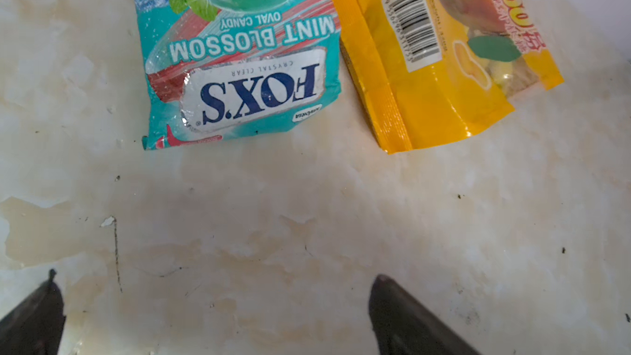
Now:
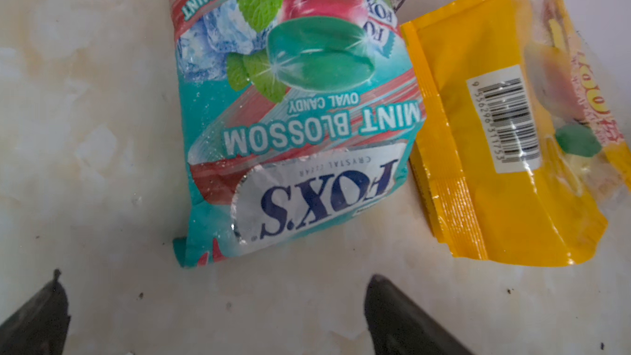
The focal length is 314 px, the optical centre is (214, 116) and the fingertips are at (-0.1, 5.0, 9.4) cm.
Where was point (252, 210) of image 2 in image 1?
[194, 101]
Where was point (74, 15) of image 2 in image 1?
out of view
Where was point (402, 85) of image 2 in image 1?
[317, 3]
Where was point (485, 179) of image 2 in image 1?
[402, 80]
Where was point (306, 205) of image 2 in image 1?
[240, 99]
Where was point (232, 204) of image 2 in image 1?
[179, 100]
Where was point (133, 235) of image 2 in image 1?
[110, 134]
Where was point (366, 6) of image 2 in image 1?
out of view
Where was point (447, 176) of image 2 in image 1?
[377, 85]
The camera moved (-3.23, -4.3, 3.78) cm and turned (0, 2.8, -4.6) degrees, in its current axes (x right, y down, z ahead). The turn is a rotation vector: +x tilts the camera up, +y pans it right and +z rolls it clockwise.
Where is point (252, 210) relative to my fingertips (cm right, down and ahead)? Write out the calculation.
Same point in image 1: (194, 101)
Lens distortion: small
Corrected for the turn = (194, 101) rotated by (0, -2.8, 4.6) degrees = (180, 99)
Parallax in y = 99 − 210 = -111 px
Pixels from centre = 99 − 116 = -17 px
Depth = (focal length × move down − pixels from centre × move ahead) ÷ parallax = (314 × (-4.3) − (-17) × 3.78) ÷ (-111) = (-1350.2 − (-64.26)) ÷ (-111) = -1285.94 ÷ (-111) = 11.6 cm
Right of the camera ≈ 1.4 cm
Down from the camera ≈ 3.3 cm
Offset = (right, down, depth) − fingertips = (1.4, 3.3, 11.6) − (-0.1, 5.0, 9.4) = (1.5, -1.7, 2.2) cm
Between the fingers? no
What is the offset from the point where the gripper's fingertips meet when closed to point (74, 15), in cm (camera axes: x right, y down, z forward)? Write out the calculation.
Same point in image 1: out of view, so can't triangulate
Depth ≈ 13.8 cm
Right of the camera ≈ -6.1 cm
Down from the camera ≈ -4.2 cm
Offset = (right, down, depth) − fingertips = (-6.1, -4.2, 13.8) − (-0.1, 5.0, 9.4) = (-6.0, -9.2, 4.4) cm
Between the fingers? no
